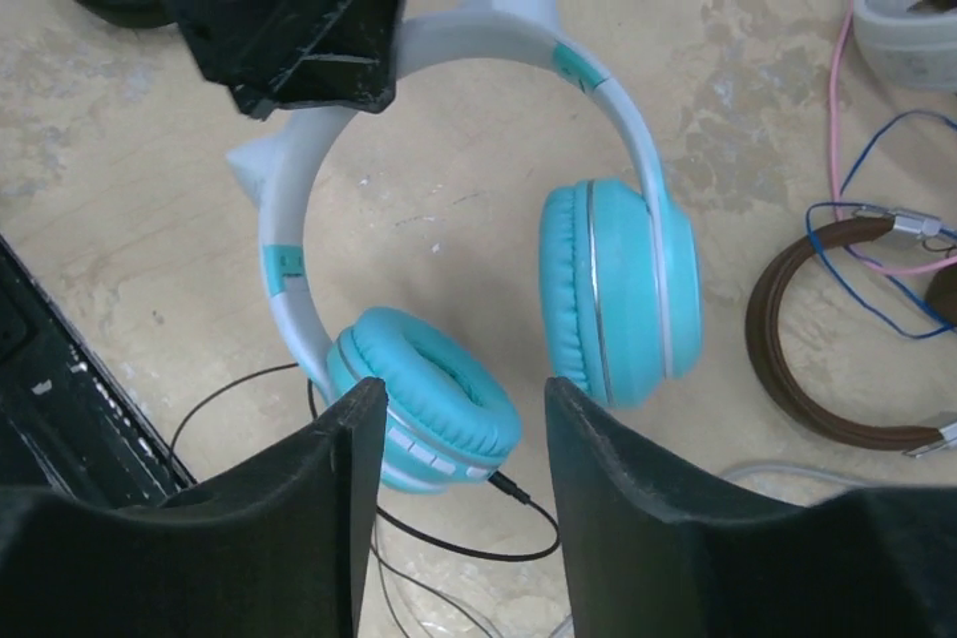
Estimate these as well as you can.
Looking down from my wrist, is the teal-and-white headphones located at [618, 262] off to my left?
No
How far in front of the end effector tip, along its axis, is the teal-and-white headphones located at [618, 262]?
Estimated 6.0 centimeters.
